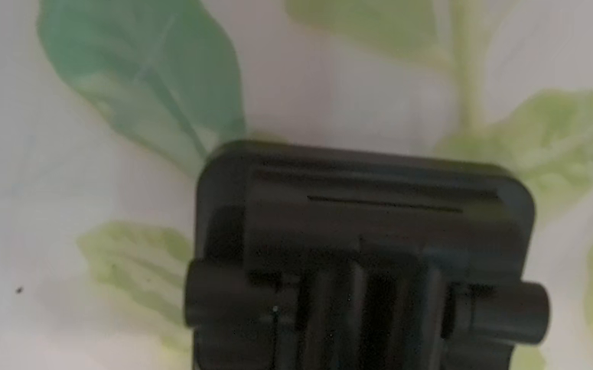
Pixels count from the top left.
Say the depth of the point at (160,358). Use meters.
It's roughly 0.122 m from the lens.
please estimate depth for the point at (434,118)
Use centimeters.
Around 10.6 cm.
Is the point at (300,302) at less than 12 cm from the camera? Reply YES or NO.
YES
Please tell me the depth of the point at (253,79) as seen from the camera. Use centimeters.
10.3 cm.
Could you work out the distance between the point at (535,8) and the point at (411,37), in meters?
It's about 0.026 m.
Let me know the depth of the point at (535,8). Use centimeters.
9.9 cm, roughly.
